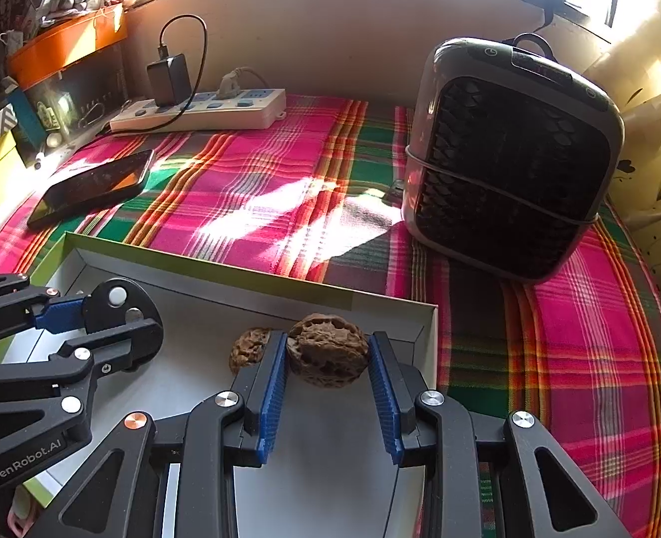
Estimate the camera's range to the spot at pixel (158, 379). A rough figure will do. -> about 0.13 m
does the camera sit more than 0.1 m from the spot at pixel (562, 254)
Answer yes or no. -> yes
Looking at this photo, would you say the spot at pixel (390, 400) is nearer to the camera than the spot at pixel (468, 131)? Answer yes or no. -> yes
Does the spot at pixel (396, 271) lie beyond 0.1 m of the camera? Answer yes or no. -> yes
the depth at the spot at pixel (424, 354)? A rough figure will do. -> about 0.12 m
